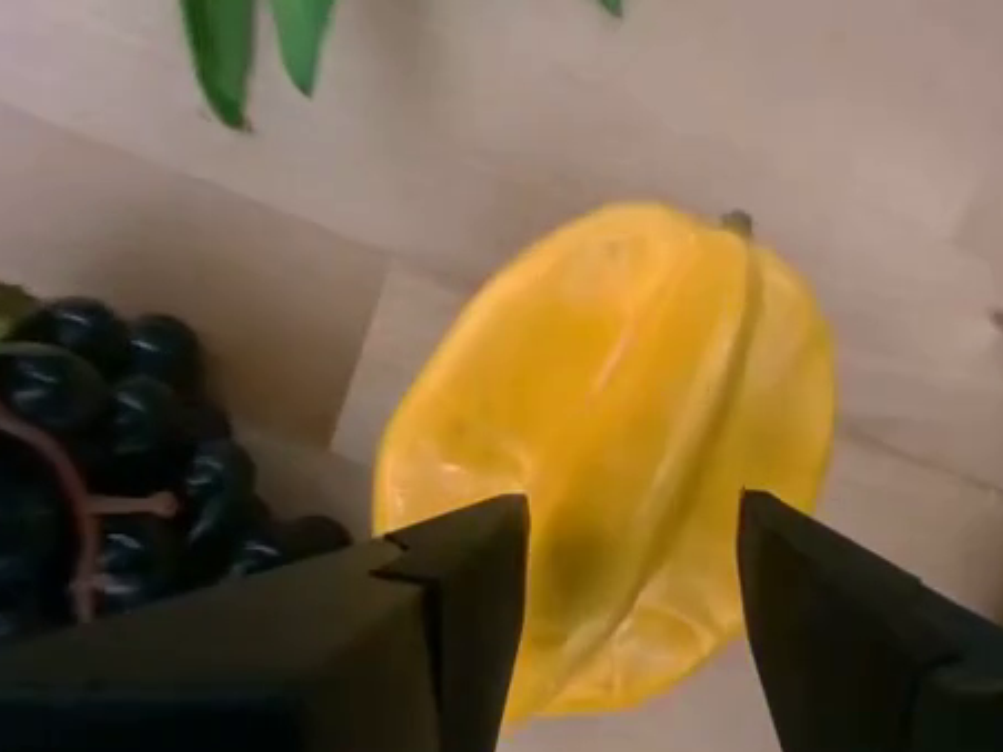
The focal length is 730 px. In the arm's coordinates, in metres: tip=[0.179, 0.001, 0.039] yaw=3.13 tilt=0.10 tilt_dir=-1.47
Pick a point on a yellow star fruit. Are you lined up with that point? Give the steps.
Yellow star fruit: at (612, 423)
Where the gripper would land: (635, 521)
Offset right in the picture ~ -0.003 m
Offset up in the picture ~ 0.014 m
Picture right, in the arm's axes = (cos(yaw), sin(yaw)) = (cos(3.13), sin(3.13)) = (-1.000, 0.012)
Picture up, in the arm's axes = (-sin(yaw), cos(yaw)) = (-0.012, -1.000)
Move = offset right * picture right + offset up * picture up = -0.003 * (-1.000, 0.012) + 0.014 * (-0.012, -1.000) = (0.003, -0.014) m
New position = tip + move = (0.179, 0.001) + (0.003, -0.014) = (0.182, -0.013) m
Length of the move = sqrt(0.003**2 + (-0.014)**2) = 0.014 m
Lined up (within 0.02 m)? 0.014 < 0.02, so yes
